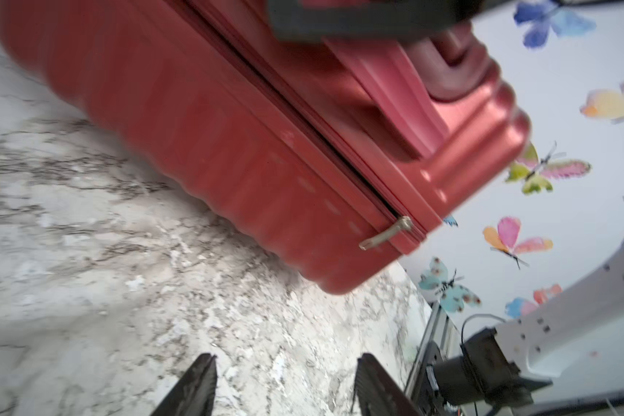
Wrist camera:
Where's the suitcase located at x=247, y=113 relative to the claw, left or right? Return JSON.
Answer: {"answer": "left"}
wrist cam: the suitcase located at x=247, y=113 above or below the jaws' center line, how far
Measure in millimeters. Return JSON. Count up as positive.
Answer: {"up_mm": 75}
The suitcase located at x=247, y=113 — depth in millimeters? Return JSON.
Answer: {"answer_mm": 165}
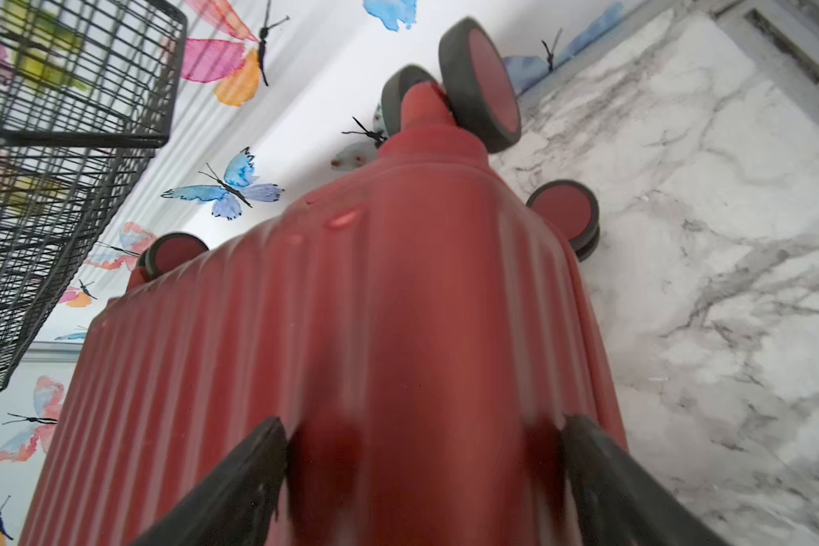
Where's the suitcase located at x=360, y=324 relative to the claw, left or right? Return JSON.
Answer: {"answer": "left"}
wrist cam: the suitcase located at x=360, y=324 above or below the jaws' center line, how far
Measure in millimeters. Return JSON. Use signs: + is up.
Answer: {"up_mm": 31}
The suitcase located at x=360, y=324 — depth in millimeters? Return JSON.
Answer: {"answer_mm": 91}
